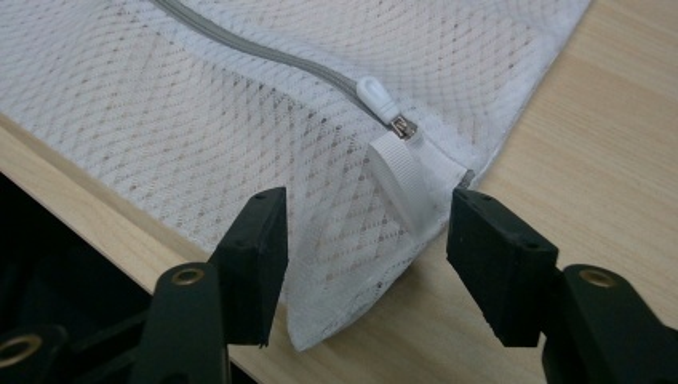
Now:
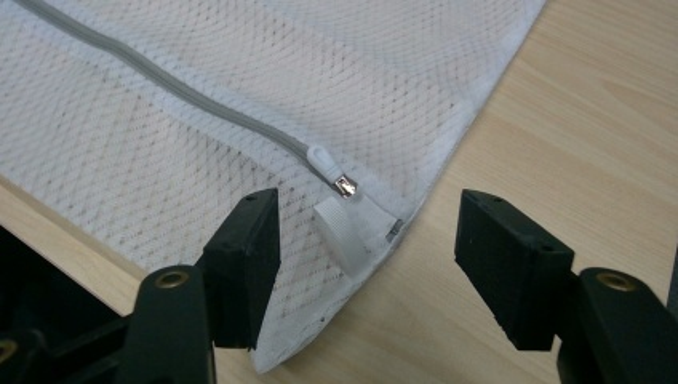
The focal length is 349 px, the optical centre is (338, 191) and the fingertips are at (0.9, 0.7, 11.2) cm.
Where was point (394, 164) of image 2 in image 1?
[460, 107]
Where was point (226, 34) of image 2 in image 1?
out of view
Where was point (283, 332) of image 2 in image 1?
[330, 299]
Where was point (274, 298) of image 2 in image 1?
[319, 257]
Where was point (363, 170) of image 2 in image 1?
[424, 110]
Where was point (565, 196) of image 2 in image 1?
[676, 150]
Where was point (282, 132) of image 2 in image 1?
[324, 66]
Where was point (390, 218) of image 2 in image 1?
[459, 168]
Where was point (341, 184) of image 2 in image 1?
[398, 125]
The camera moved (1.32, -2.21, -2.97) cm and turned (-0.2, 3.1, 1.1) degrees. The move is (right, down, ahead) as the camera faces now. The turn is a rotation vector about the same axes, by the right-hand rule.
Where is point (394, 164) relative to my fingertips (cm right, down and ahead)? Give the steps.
Same point in image 1: (460, 107)
Lens distortion: small
Without the rotation = (460, 107) rotated by (0.2, -3.1, -1.1) degrees = (438, 105)
Shift in y = 105 - 164 = -59 px
Pixels from centre = 105 - 191 = -86 px
Depth = (focal length * move down - pixels from centre * move ahead) / shift = (349 * (-2.21) - (-86) * (-2.97)) / (-59) = (-771.29 - 255.42) / (-59) = -1026.71 / (-59) = 17.4 cm
Right of the camera = (x - centre x) * depth / focal length = (394 - 338) * 17.4 / 349 = 2.8 cm
Down from the camera = (y - centre y) * depth / focal length = (164 - 191) * 17.4 / 349 = -1.3 cm
From the fingertips = (right, down, depth) - fingertips = (2.8, -1.3, 17.4) - (0.9, 0.7, 11.2) = (1.9, -2.0, 6.2) cm
Is that point where the fingertips would close? no
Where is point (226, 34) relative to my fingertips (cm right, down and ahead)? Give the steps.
Same point in image 1: out of view, so can't triangulate
Depth by eye ≈ 20.9 cm
Right of the camera = (x - centre x) * depth / focal length = (226 - 338) * 20.9 / 349 = -6.7 cm
Down from the camera = (y - centre y) * depth / focal length = (34 - 191) * 20.9 / 349 = -9.4 cm
From the fingertips = (right, down, depth) - fingertips = (-6.7, -9.4, 20.9) - (0.9, 0.7, 11.2) = (-7.6, -10.1, 9.7) cm
Is that point where the fingertips would close? no
